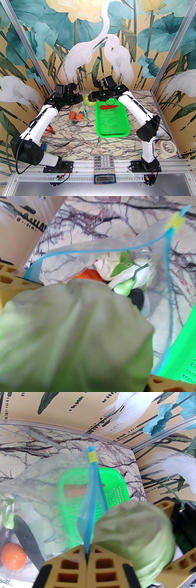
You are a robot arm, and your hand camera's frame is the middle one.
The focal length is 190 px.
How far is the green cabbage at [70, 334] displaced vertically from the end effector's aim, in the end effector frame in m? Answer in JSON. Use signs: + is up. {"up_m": 0.033}
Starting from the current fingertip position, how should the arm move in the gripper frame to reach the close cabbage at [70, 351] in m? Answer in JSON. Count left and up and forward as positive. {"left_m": 0.003, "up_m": 0.029, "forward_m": -0.010}
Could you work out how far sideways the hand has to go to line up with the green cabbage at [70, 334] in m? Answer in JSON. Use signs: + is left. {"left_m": 0.003}
